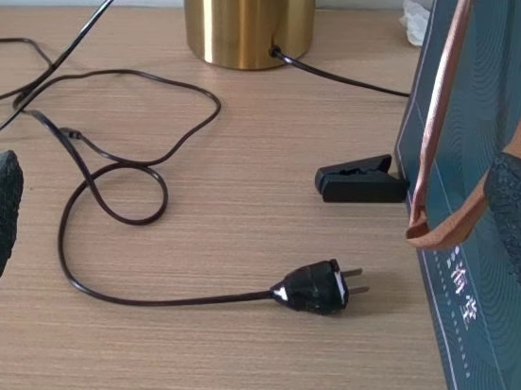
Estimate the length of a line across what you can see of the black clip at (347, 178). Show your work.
Real span: about 6.3 cm
Edges: (315, 178), (403, 178)
Apparent span = 403 - 315 = 88 px
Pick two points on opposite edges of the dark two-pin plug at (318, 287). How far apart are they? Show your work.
Real span: about 3.1 cm
Edges: (310, 266), (328, 313)
Apparent span = sqrt((328 - 310)^2 + (313 - 266)^2) = 50 px
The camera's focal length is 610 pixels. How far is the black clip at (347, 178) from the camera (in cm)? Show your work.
Depth = focal length * real span / apparent span = 610 * 6.3 / 88 = 43.7 cm
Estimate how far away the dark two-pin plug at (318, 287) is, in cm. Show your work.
Depth = focal length * real span / apparent span = 610 * 3.1 / 50 = 37.8 cm
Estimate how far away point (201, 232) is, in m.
0.42
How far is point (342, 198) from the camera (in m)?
0.44
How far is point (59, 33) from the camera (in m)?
0.61
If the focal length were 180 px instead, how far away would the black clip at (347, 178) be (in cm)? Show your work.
Depth = focal length * real span / apparent span = 180 * 6.3 / 88 = 12.9 cm
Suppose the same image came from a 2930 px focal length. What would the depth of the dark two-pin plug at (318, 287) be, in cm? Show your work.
Depth = focal length * real span / apparent span = 2930 * 3.1 / 50 = 181.7 cm
